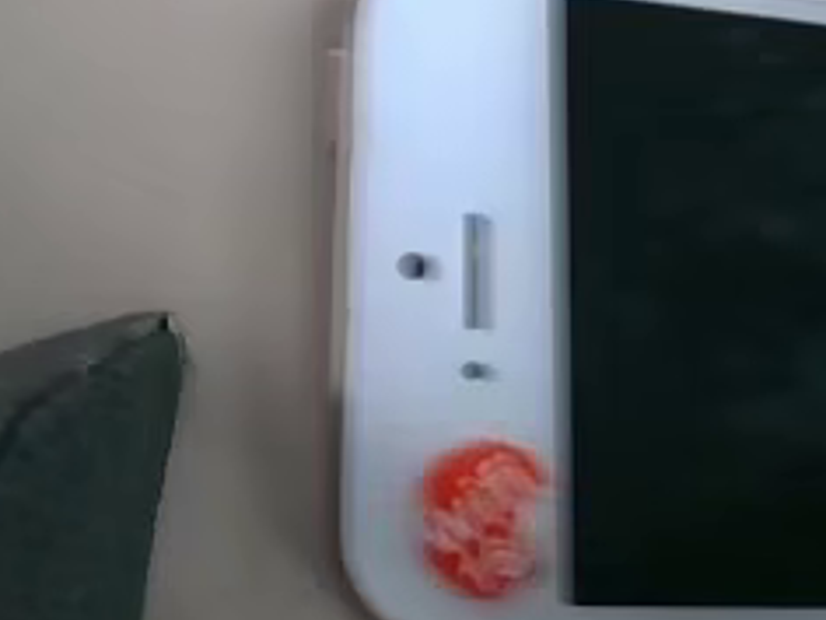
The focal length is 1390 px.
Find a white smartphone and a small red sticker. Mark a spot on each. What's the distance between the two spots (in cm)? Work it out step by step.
White smartphone: at (719, 369), depth ≈ 11.2 cm
Small red sticker: at (484, 492), depth ≈ 10.3 cm
Offset in the image plane ≈ 2.1 cm
Depth offset = 11.2 − 10.3 = 0.9 cm
Distance = √(offset in the image plane² + depth offset²) = √(2.1² + 0.9²) = 2.3 cm
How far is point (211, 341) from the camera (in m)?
0.108
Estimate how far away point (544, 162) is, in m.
0.113
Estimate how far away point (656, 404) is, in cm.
10.9
